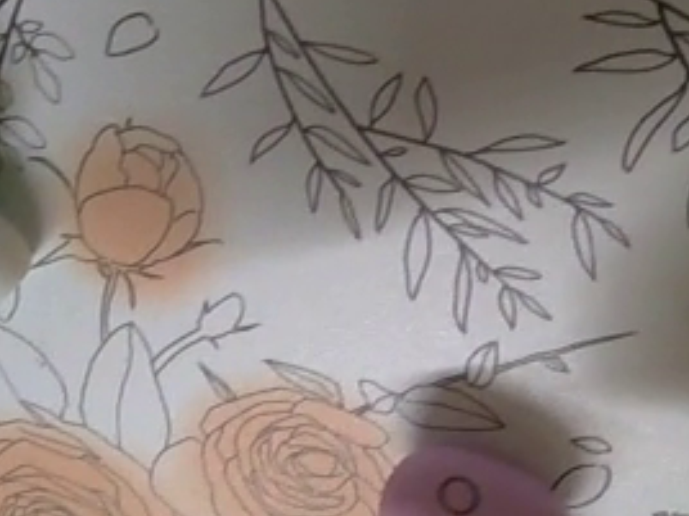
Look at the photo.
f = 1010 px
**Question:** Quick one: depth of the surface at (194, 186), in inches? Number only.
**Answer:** 4.4

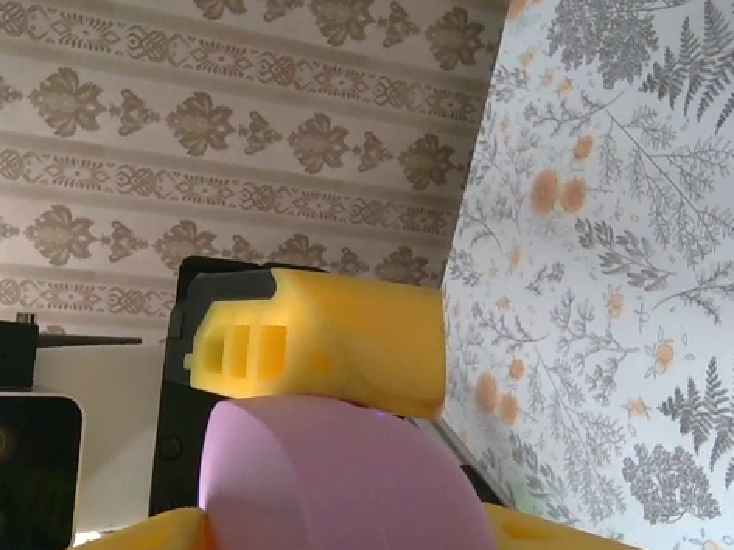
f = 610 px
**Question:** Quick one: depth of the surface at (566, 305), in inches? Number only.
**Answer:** 20.3

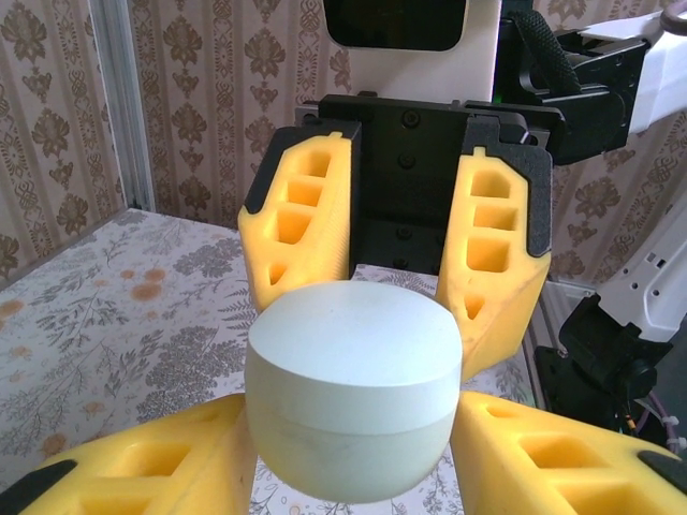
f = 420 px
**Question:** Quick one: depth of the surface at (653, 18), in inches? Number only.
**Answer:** 9.4

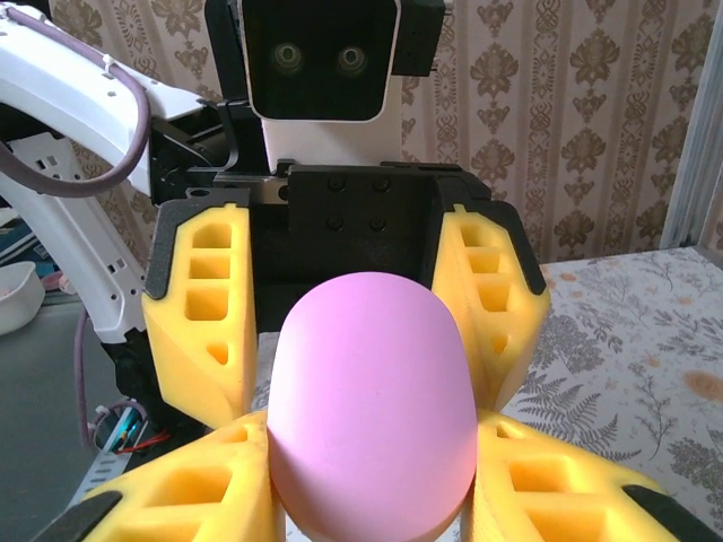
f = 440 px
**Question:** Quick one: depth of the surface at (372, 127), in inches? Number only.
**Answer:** 6.3

